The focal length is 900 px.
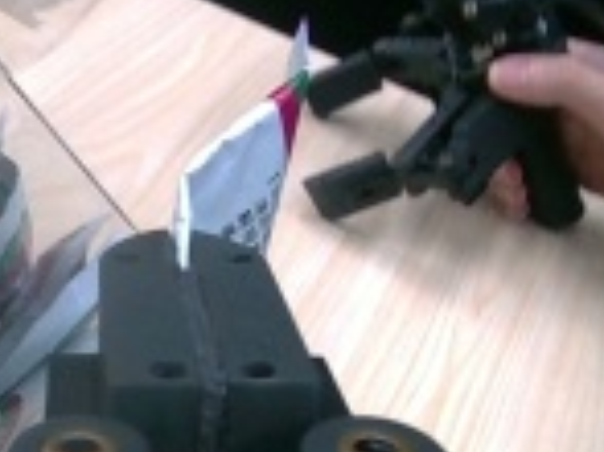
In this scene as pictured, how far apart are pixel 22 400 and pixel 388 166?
0.254m

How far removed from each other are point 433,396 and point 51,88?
0.784 ft

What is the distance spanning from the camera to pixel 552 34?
0.420m

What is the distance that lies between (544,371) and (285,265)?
115 mm

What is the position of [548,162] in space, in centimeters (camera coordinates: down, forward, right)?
(-3.0, 46.2, 11.2)

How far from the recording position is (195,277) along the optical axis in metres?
0.108

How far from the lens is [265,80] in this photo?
53.7 cm

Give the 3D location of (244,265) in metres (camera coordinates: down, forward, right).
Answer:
(0.005, 0.112, -0.008)

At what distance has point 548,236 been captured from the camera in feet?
1.614

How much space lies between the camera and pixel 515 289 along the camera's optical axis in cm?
44.5

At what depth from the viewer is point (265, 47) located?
0.570m

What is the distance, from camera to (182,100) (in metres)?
0.485

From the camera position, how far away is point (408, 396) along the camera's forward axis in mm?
362

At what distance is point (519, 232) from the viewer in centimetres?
48.8

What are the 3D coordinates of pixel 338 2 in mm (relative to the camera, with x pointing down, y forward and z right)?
(-219, 910, 30)
